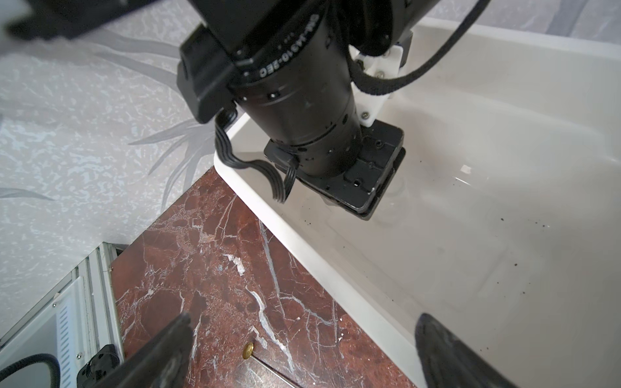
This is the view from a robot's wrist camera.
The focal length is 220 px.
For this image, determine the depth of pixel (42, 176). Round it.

36 centimetres

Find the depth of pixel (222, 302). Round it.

34 centimetres

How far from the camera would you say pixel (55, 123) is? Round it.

34 centimetres

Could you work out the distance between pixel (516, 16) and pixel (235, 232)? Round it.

51 centimetres

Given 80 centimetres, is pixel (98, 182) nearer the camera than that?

yep

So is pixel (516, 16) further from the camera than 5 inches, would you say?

yep

